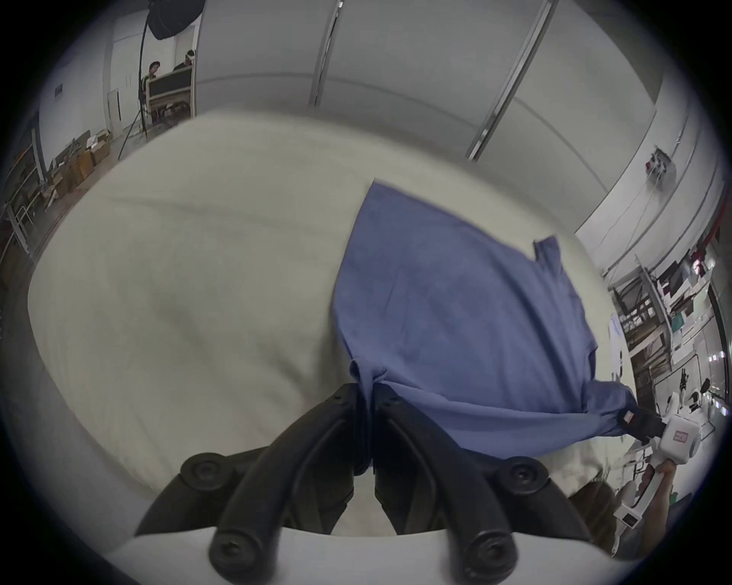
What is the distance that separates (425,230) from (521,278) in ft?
0.69

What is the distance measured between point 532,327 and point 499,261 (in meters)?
0.13

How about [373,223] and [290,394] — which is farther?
[373,223]

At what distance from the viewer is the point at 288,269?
0.23 metres

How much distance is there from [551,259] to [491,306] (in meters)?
0.35

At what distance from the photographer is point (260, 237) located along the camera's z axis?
9.49 inches

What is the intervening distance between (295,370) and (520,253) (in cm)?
48.4

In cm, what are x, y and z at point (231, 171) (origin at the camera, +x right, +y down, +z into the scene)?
(-23.7, -21.5, 29.5)

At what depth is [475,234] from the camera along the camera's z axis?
366 mm

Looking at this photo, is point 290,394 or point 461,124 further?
point 461,124

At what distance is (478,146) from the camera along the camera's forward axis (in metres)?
1.00

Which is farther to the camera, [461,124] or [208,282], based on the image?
[461,124]

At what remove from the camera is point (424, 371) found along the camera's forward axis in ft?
0.68

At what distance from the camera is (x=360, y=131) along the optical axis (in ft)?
1.82

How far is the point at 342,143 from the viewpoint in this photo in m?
0.45

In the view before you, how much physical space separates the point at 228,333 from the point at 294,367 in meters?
0.07

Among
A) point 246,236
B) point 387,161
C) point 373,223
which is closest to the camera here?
point 246,236

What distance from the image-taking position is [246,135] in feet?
1.26

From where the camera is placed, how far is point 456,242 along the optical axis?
1.088 feet

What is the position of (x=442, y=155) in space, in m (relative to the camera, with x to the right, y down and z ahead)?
(0.268, -0.484, 0.633)

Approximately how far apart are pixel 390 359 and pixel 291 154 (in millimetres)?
419

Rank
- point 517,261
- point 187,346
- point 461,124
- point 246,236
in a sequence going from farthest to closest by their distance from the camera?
point 461,124, point 517,261, point 246,236, point 187,346

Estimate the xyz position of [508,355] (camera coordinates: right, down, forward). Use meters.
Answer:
(0.195, 0.086, 0.248)
